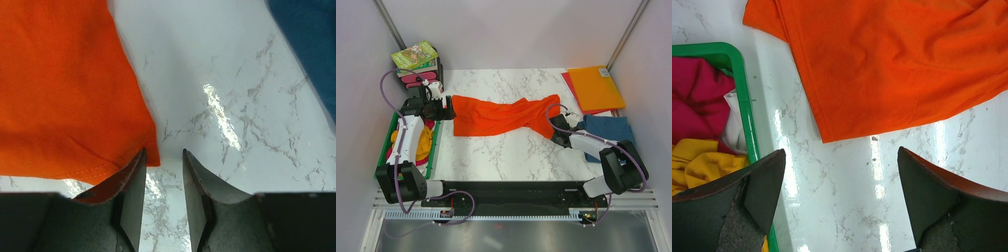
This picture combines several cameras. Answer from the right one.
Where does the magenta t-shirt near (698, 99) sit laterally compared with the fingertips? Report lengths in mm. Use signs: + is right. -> -165
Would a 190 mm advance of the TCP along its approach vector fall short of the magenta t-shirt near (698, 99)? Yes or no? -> no
